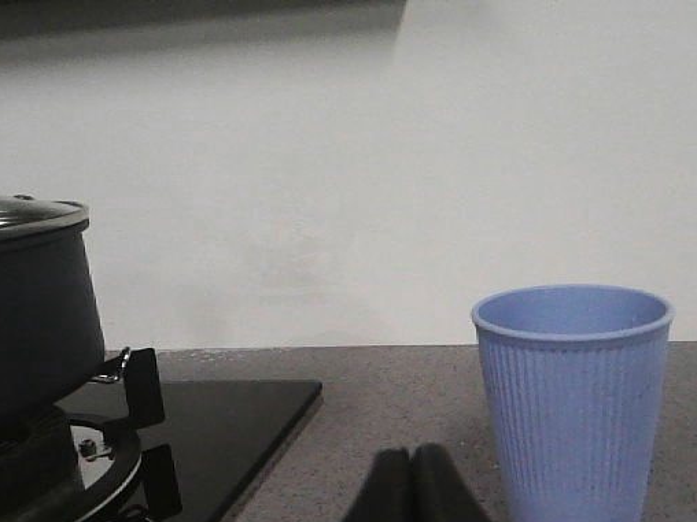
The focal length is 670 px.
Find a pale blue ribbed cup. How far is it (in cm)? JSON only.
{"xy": [572, 355], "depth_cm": 24.5}
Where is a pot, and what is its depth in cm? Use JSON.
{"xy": [39, 343], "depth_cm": 32.0}
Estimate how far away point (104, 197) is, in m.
0.588
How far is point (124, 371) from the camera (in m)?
0.402
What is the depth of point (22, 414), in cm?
31.5
